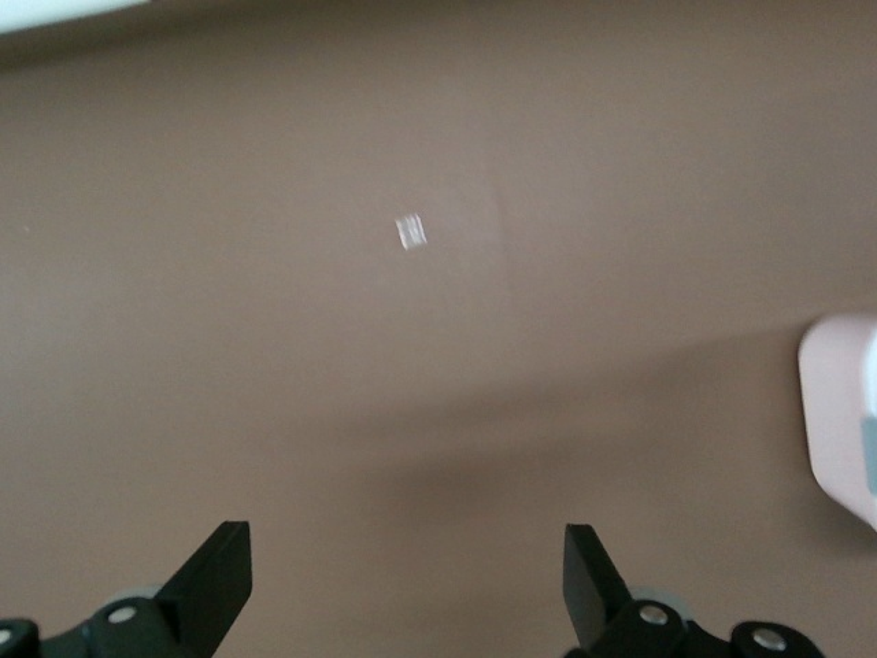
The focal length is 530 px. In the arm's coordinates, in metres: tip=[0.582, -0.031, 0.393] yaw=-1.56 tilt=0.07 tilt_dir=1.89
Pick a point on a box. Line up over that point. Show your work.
Box: pixel (839, 413)
Where the gripper would land: (454, 363)
Gap right in the picture ~ 0.323 m
Gap up in the picture ~ -0.041 m
Picture right, in the arm's axes = (cos(yaw), sin(yaw)) = (cos(-1.56), sin(-1.56)) = (0.011, -1.000)
Picture up, in the arm's axes = (-sin(yaw), cos(yaw)) = (1.000, 0.011)
Move = gap right * picture right + gap up * picture up = 0.323 * (0.011, -1.000) + (-0.041) * (1.000, 0.011) = (-0.037, -0.323) m
Goal = tip + move = (0.582, -0.031) + (-0.037, -0.323) = (0.545, -0.354) m
Length of the move = sqrt((-0.037)**2 + (-0.323)**2) = 0.325 m
Lined up before moving (within 0.02 m)? 0.325 >= 0.02, so no
